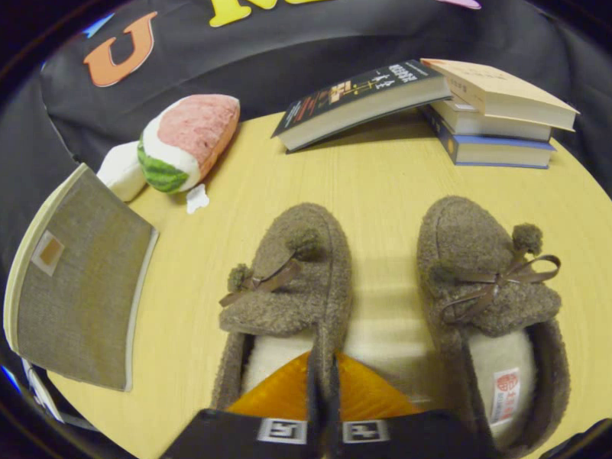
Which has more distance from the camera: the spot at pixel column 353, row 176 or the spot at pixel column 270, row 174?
The spot at pixel column 270, row 174.

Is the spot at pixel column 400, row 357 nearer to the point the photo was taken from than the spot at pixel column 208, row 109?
Yes.

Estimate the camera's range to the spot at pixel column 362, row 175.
290 millimeters.

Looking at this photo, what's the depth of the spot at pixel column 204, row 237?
289 millimeters.

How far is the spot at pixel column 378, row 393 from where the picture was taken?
81 millimeters.

